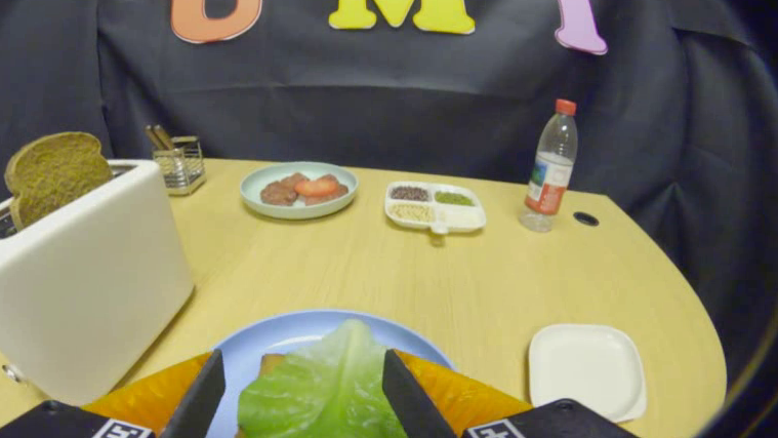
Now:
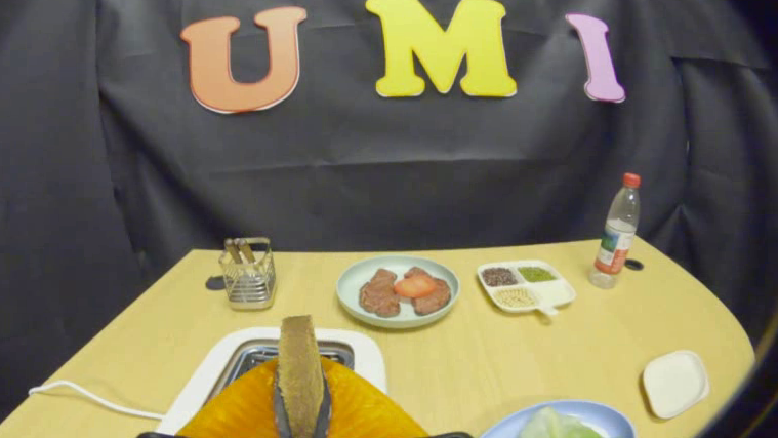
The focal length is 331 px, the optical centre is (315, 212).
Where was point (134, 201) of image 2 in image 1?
[119, 121]
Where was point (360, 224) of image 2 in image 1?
[307, 143]
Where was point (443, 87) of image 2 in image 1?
[394, 21]
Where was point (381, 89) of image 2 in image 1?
[333, 22]
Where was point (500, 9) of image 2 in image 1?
out of view
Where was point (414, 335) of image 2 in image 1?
[291, 228]
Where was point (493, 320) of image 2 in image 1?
[378, 229]
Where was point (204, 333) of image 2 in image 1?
hidden
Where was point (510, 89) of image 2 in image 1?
[467, 27]
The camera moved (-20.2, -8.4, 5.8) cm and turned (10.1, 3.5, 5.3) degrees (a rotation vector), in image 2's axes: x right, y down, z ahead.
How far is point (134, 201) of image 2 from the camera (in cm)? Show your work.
In image 1: (119, 121)
Lens distortion: too large to triangulate
Depth ≈ 83.8 cm
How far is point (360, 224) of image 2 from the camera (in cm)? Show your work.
In image 1: (307, 143)
Lens distortion: too large to triangulate
Depth ≈ 83.1 cm
